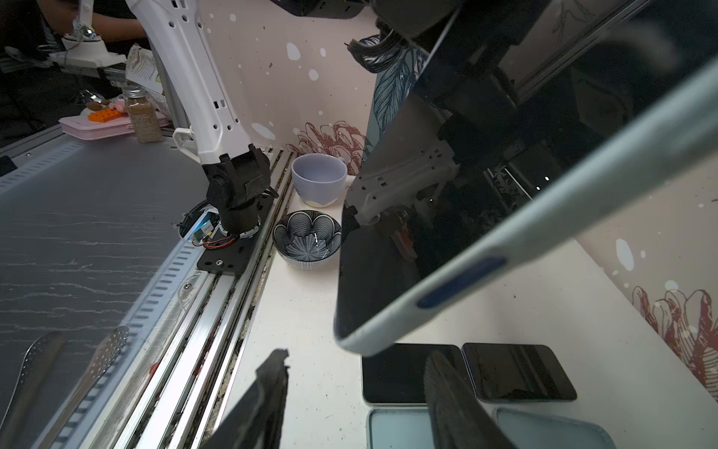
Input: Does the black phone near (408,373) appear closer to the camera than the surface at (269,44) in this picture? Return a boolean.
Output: True
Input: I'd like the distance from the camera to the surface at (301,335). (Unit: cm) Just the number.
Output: 35.5
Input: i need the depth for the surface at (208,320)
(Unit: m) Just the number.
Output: 0.351
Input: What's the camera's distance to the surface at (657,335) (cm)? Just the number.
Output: 45.6
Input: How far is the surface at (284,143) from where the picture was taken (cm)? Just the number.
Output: 71.0
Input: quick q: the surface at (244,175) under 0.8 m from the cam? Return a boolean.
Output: True
